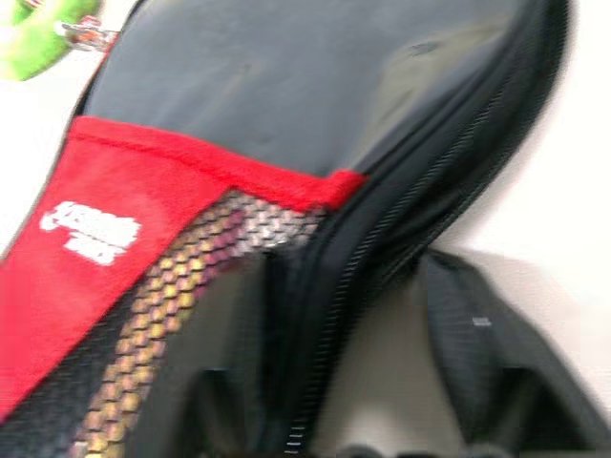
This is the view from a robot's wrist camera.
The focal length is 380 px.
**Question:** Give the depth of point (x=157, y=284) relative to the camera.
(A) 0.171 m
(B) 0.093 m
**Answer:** B

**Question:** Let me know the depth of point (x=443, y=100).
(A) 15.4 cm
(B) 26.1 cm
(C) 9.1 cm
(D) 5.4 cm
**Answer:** C

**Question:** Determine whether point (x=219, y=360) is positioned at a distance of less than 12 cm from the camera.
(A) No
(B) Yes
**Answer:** B

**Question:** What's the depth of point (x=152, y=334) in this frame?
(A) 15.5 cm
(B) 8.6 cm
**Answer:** B

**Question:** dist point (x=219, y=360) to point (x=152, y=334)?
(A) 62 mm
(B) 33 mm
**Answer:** B

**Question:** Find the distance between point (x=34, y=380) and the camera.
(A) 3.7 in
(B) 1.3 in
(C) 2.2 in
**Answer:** A

